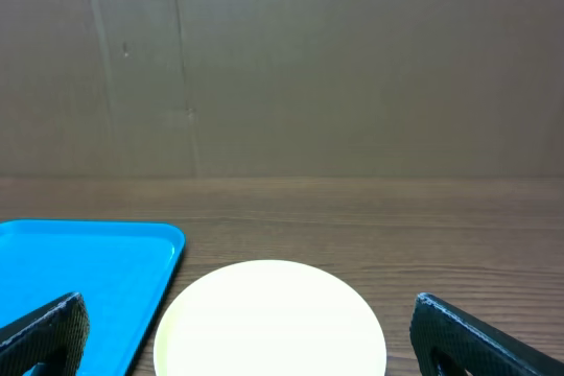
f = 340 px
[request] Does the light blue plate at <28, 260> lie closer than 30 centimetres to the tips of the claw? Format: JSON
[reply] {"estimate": false}
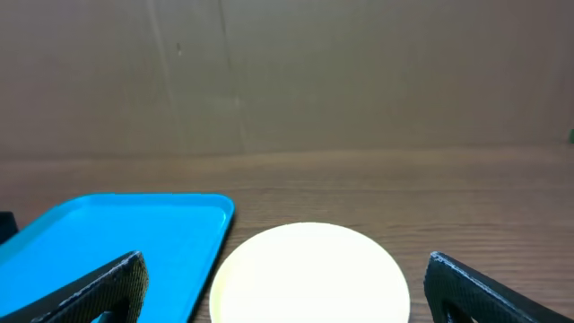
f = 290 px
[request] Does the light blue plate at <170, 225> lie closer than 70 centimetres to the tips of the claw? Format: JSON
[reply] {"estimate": true}
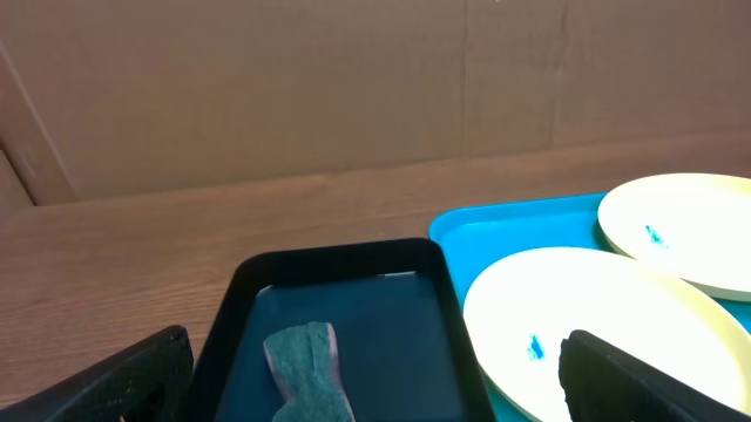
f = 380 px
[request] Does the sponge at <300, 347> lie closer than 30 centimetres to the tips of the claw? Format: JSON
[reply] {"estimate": true}
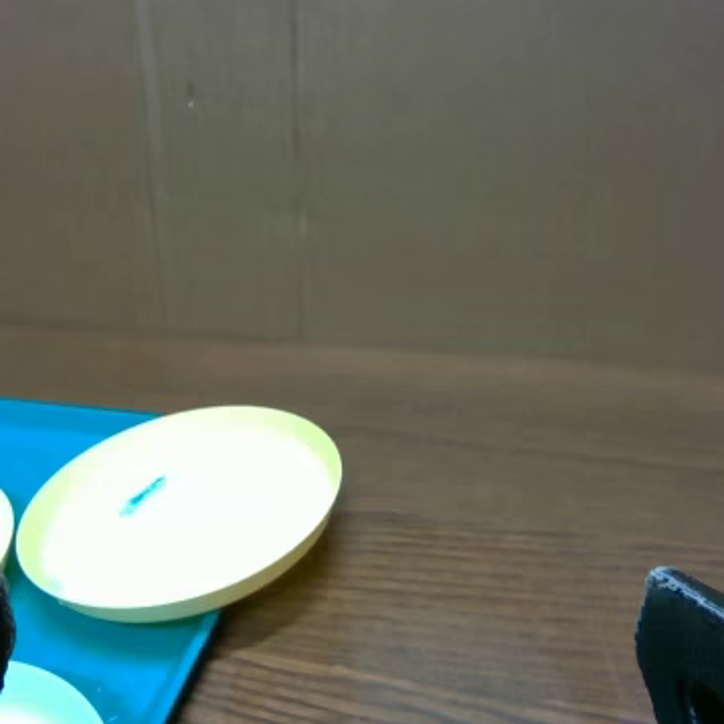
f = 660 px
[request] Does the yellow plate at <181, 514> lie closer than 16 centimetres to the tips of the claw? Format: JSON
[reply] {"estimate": false}
